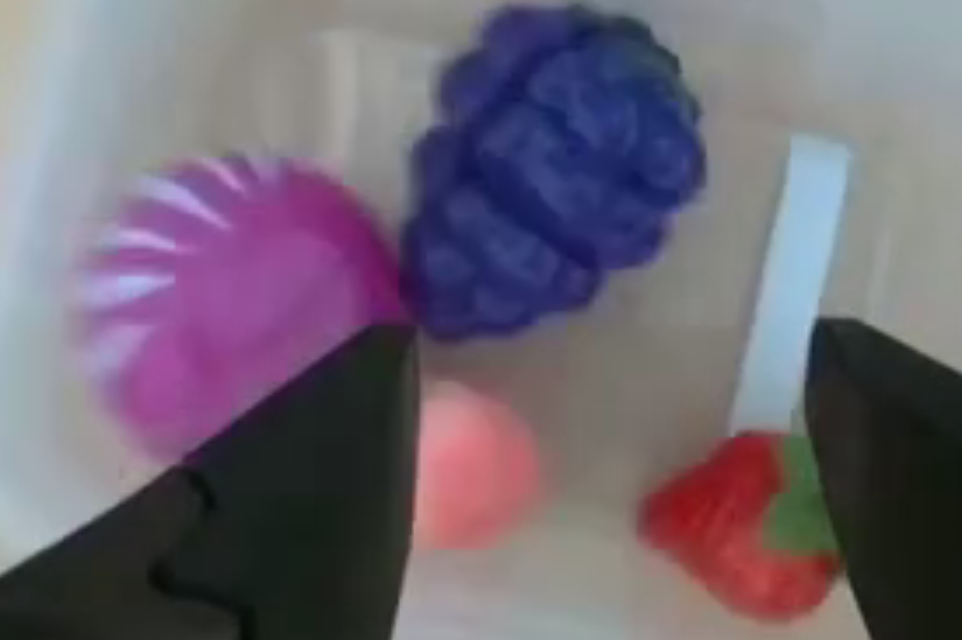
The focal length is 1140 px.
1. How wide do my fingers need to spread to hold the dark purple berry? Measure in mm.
50 millimeters.
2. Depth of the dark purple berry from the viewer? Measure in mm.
180 millimeters.
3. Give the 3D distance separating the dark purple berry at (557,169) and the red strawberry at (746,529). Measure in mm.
69 millimeters.
